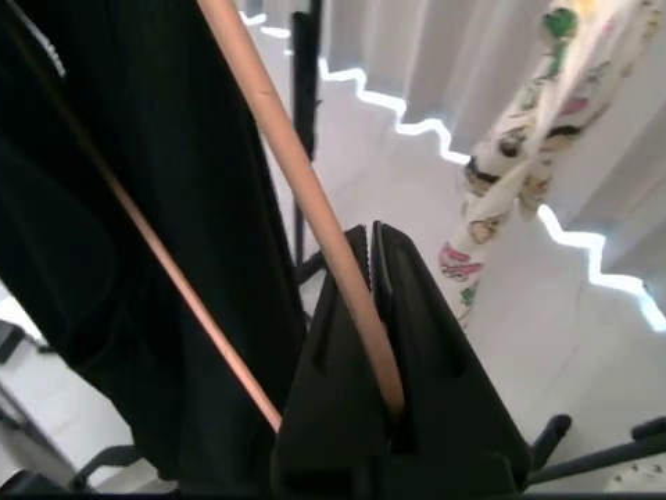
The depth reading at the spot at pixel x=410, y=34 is 51 inches.
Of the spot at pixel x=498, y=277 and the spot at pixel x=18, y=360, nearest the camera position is the spot at pixel x=18, y=360.
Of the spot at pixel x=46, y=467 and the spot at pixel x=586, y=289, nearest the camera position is the spot at pixel x=46, y=467.
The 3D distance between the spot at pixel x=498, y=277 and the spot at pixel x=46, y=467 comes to 46 inches.
